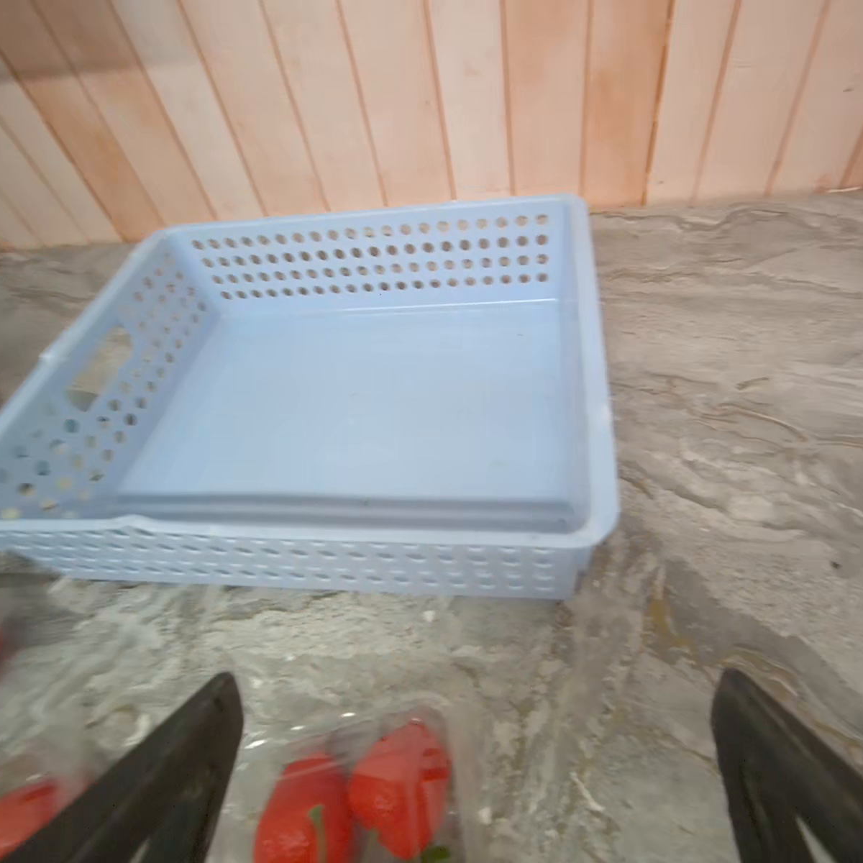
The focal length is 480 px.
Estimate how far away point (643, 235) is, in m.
0.462
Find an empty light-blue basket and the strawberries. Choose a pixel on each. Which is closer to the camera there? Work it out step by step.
Empty light-blue basket: pixel (296, 552), depth ≈ 24.6 cm
Strawberries: pixel (385, 777), depth ≈ 20.0 cm
Comparison: 20.0 < 24.6
Closer: strawberries
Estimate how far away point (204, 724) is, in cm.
8.5
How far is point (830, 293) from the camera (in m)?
0.379
